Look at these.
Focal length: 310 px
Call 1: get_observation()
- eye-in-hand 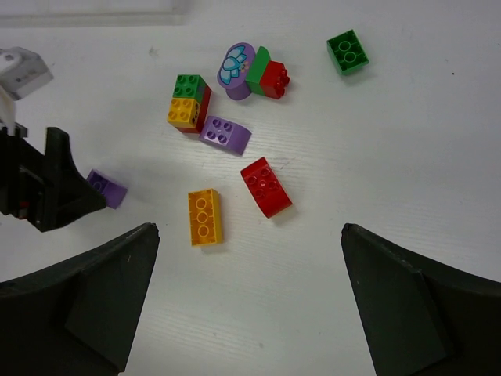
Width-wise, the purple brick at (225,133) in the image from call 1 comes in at 33 millimeters.
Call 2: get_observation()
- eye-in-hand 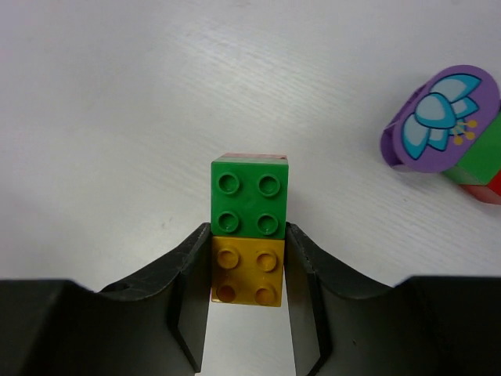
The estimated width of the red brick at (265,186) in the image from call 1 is 31 millimeters.
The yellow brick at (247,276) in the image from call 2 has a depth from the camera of 132 millimeters.
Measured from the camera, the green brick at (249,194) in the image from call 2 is 127 millimeters away.
